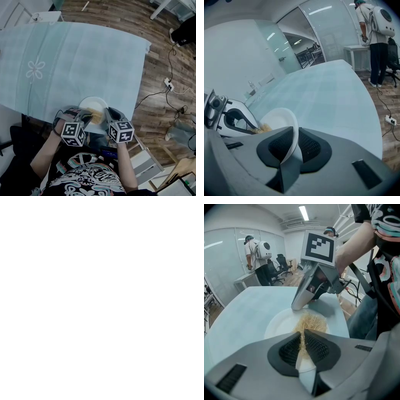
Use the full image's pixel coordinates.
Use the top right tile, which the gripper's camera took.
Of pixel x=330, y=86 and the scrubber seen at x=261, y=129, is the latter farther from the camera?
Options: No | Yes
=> No
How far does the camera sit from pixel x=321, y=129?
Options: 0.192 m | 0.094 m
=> 0.094 m
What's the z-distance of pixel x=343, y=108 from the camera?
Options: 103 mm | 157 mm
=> 103 mm
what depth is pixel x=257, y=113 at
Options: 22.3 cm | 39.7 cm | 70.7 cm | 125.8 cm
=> 22.3 cm
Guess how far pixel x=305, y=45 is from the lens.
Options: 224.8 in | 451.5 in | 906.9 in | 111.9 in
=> 111.9 in
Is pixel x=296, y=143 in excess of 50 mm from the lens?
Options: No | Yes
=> Yes
